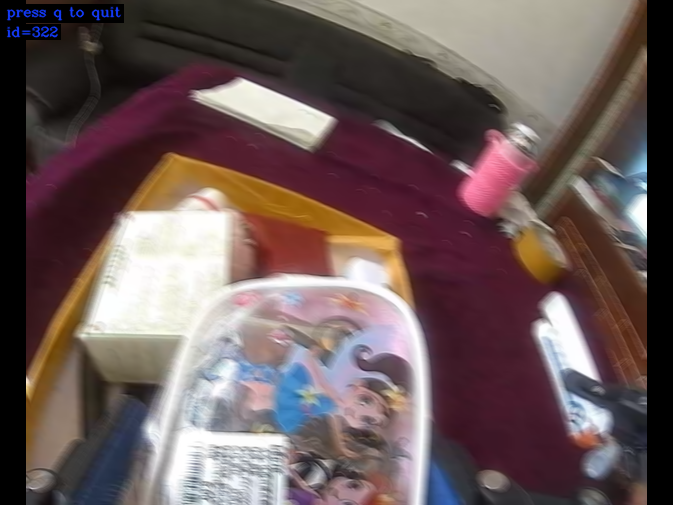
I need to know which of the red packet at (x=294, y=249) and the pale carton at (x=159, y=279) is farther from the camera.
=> the red packet
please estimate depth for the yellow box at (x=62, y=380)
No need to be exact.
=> about 15 cm
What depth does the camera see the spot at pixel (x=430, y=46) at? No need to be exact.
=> about 157 cm
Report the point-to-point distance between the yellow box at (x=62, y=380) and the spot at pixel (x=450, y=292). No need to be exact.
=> about 39 cm
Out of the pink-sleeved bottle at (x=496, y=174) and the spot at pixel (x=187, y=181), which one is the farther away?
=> the pink-sleeved bottle at (x=496, y=174)
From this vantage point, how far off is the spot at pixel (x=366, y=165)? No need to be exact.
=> about 58 cm
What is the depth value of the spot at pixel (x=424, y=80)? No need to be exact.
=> about 150 cm
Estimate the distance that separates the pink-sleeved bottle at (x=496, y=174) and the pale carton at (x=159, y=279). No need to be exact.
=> about 60 cm
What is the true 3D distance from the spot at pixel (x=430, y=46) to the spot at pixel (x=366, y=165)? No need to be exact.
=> about 135 cm
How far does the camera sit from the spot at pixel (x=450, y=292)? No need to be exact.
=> about 43 cm
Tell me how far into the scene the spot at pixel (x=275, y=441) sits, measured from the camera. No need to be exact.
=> about 8 cm
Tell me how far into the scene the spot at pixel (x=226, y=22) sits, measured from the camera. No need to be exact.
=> about 126 cm
